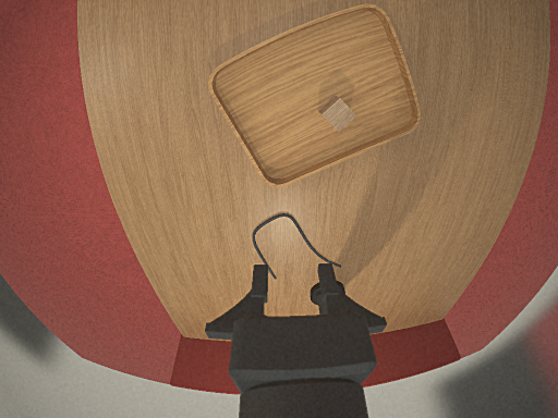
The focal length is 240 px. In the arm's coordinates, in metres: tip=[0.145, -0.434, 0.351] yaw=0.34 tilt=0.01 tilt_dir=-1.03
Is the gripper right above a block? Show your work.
Block: at (337, 112)
Where the gripper would land: (282, 145)
Gap right in the picture ≈ 0.075 m
Gap up in the picture ≈ 0.062 m
Picture right, in the arm's axes = (cos(yaw), sin(yaw)) = (cos(0.34), sin(0.34)) = (0.943, 0.333)
Picture up, in the arm's axes = (-sin(yaw), cos(yaw)) = (-0.333, 0.943)
Move = gap right * picture right + gap up * picture up = 0.075 * (0.943, 0.333) + 0.062 * (-0.333, 0.943) = (0.050, 0.083) m
Goal = tip + move = (0.145, -0.434) + (0.050, 0.083) = (0.195, -0.351) m
Distance to move = sqrt(0.050^2 + 0.083^2) = 0.097 m
Lined up (within 0.02 m)? 0.097 >= 0.02, so no
